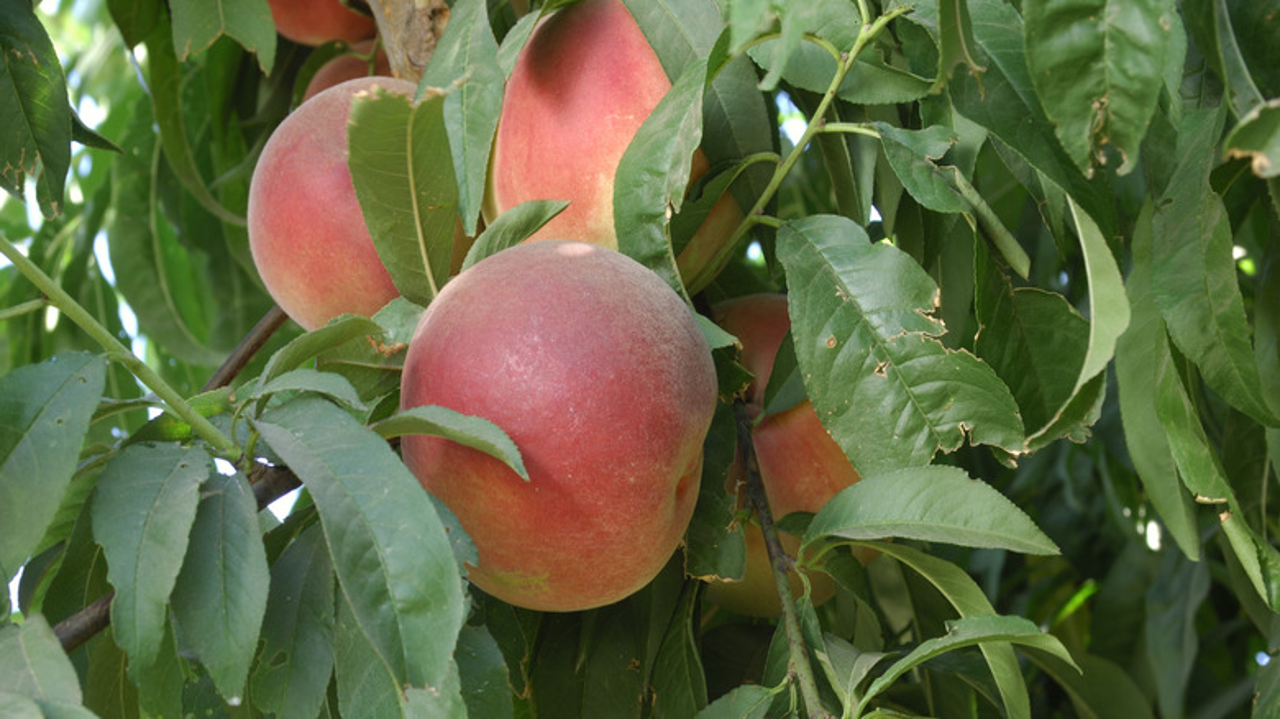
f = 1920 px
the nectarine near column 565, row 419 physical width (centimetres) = 6.8
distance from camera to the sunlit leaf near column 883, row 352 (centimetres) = 43.4
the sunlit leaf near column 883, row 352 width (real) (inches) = 1.5
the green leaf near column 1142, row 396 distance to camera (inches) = 17.1
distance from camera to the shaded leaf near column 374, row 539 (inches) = 14.5
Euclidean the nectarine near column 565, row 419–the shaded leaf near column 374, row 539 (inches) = 2.3
